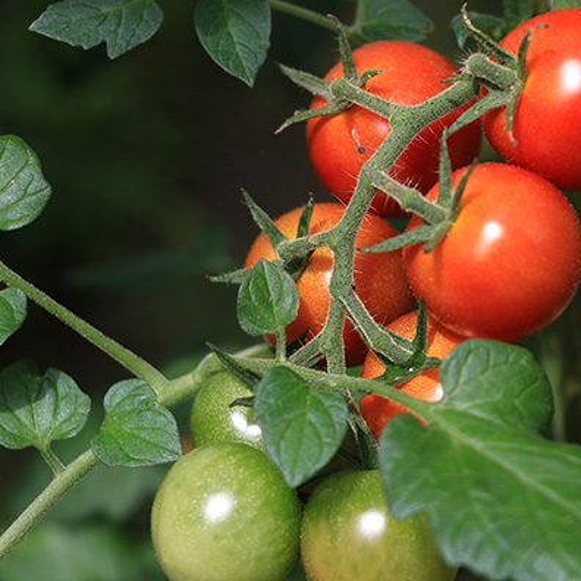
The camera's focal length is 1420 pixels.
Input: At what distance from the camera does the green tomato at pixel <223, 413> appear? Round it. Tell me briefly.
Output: Looks like 27 cm.
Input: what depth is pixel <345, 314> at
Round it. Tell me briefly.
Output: Roughly 26 cm.
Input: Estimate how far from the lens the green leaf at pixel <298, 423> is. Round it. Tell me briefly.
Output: 24 cm from the camera.
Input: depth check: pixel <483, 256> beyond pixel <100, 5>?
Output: no
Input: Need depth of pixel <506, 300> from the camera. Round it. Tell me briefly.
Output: About 25 cm.
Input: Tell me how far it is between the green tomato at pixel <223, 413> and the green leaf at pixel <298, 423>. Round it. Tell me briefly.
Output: Best guess: 4 cm.
